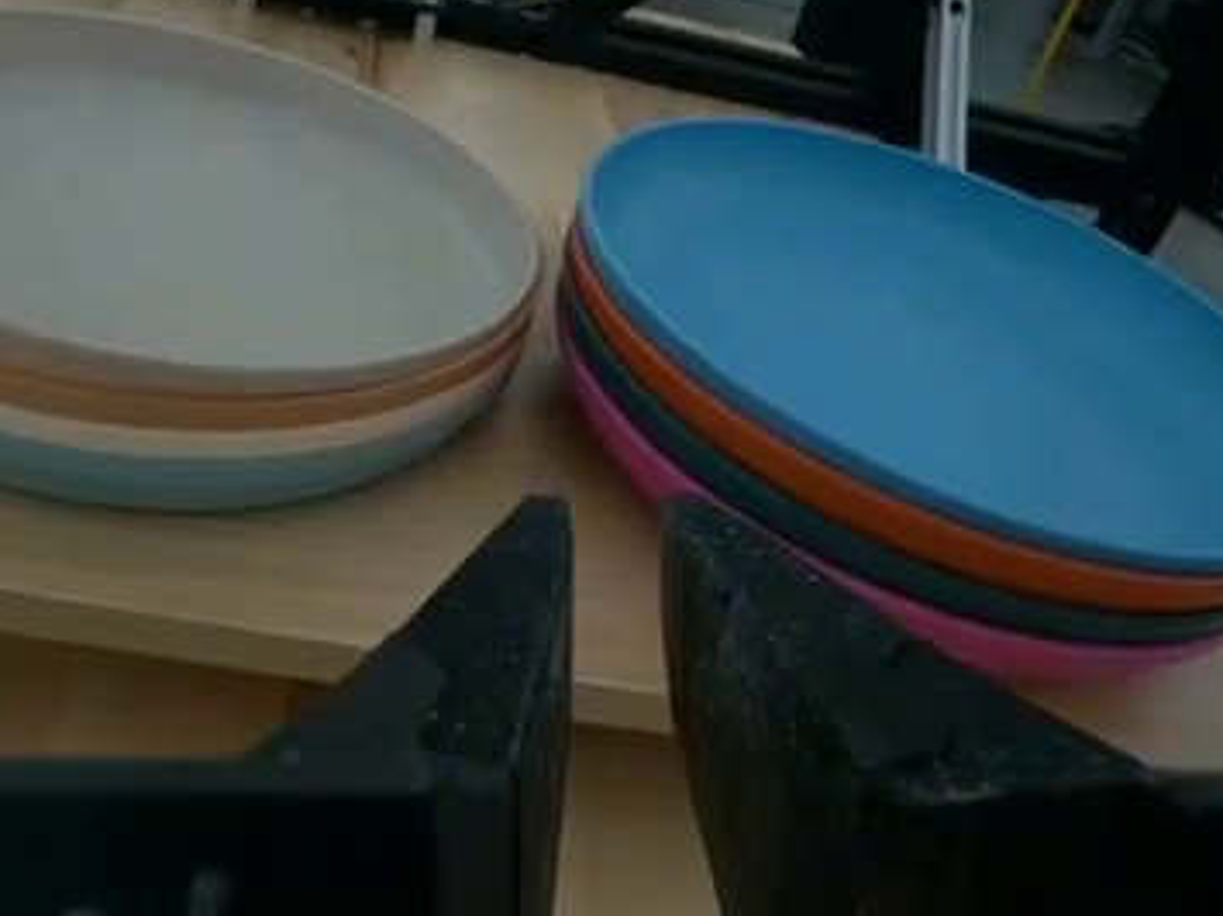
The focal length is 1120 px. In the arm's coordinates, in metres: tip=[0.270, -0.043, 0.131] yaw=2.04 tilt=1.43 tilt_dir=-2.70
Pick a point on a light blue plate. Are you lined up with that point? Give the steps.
Light blue plate: pixel (952, 346)
Where the gripper would land, going straight down: below the picture
Error right in the picture: about 0.142 m
Error up in the picture: about 0.229 m
Picture right, in the arm's axes = (cos(yaw), sin(yaw)) = (cos(2.04), sin(2.04)) = (-0.452, 0.892)
Picture up, in the arm's axes = (-sin(yaw), cos(yaw)) = (-0.892, -0.452)
Move = error right * picture right + error up * picture up = 0.142 * (-0.452, 0.892) + 0.229 * (-0.892, -0.452) = (-0.268, 0.023) m
Target = tip + move = (0.270, -0.043) + (-0.268, 0.023) = (0.002, -0.020) m
Length of the move = sqrt((-0.268)^2 + 0.023^2) = 0.269 m
Lined up (within 0.02 m)? 0.269 >= 0.02, so no
